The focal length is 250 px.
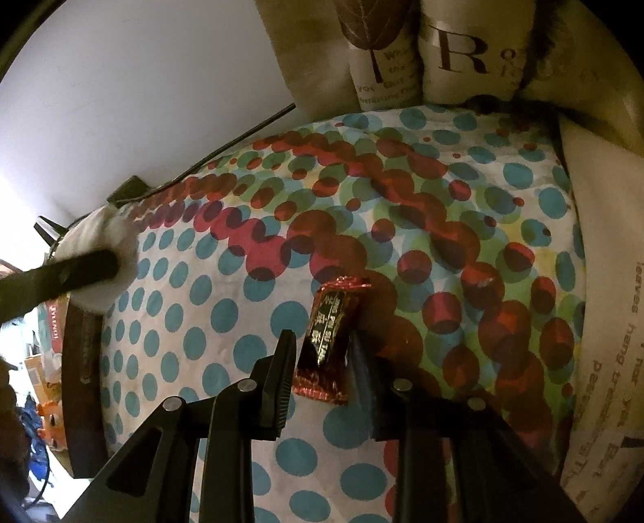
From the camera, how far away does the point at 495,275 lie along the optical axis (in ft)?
0.38

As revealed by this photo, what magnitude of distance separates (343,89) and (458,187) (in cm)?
13.2

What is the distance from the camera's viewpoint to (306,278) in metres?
0.15

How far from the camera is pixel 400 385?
0.07 meters

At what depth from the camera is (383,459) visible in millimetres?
92

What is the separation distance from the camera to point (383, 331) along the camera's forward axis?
123 mm

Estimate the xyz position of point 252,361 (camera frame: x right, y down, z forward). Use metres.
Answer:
(-0.041, 0.059, 0.136)

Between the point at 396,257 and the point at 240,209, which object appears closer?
the point at 396,257

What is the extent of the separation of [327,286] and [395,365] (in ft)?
0.17

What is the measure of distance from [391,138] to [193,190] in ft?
0.67

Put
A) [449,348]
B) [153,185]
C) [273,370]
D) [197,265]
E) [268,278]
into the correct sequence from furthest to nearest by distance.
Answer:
[153,185] → [197,265] → [268,278] → [449,348] → [273,370]

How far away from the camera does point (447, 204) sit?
14.3cm

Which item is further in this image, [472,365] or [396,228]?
[396,228]

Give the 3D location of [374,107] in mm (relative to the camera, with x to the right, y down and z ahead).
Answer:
(47, -140, 193)

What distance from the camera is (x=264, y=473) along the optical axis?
0.10 meters

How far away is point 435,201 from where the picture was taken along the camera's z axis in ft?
0.48

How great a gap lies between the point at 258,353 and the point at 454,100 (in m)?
0.25
